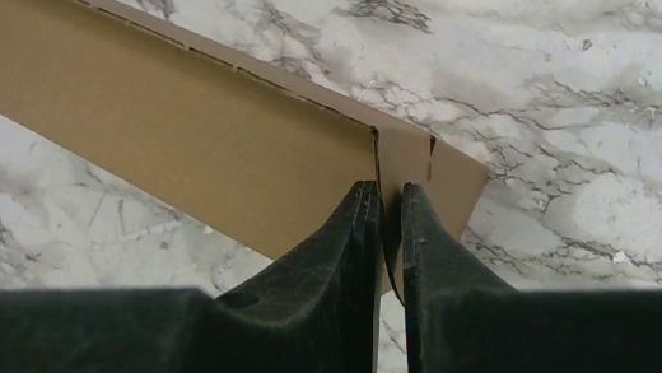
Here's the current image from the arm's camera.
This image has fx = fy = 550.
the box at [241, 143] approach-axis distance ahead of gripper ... 36 millimeters
